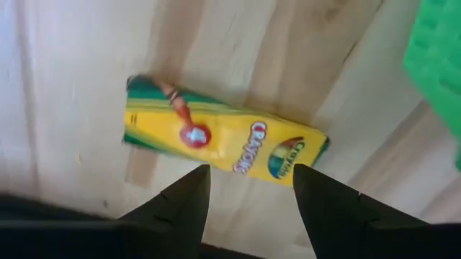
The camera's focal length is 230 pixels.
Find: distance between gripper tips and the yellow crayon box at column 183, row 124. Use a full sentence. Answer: The straight-line distance between the gripper tips and the yellow crayon box at column 183, row 124 is 4.0 centimetres.
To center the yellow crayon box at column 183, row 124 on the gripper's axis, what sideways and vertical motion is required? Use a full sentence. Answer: Aligning the claw with the yellow crayon box at column 183, row 124 in the tool frame takes 3.3 centimetres to the left and 2.1 centimetres up.
